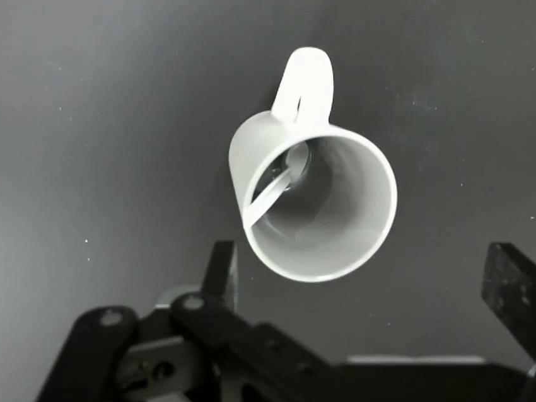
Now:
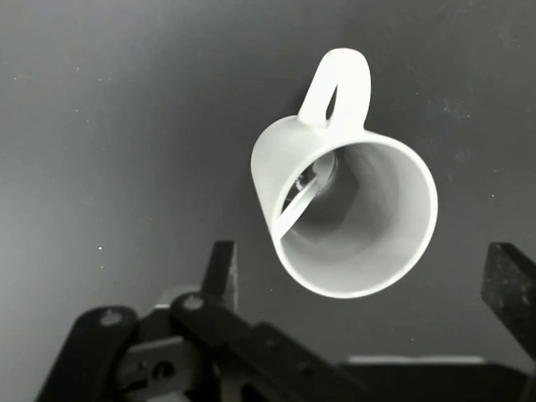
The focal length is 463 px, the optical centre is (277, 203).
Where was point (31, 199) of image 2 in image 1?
[16, 195]
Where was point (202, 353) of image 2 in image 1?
on the gripper
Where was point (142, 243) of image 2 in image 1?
[125, 235]
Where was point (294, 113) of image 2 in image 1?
[268, 109]
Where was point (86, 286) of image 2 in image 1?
[72, 278]
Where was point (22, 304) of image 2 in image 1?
[10, 296]
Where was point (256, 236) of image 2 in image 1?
[236, 227]
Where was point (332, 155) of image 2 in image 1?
[306, 148]
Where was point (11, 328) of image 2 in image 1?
[1, 319]
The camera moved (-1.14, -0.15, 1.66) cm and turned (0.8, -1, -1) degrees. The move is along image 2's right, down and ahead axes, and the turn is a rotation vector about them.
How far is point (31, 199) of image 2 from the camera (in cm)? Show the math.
Same point in image 1: (16, 195)
Lens distortion: small
With the camera's turn undone = (16, 195) rotated by (-0.8, 1, 1) degrees = (27, 197)
Shift in x = 27 - 31 = -4 px, too small to triangulate
Depth ≈ 31.8 cm
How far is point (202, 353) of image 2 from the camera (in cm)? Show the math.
Same point in image 1: it moves with the camera, so can't triangulate
Depth ≈ 10.5 cm
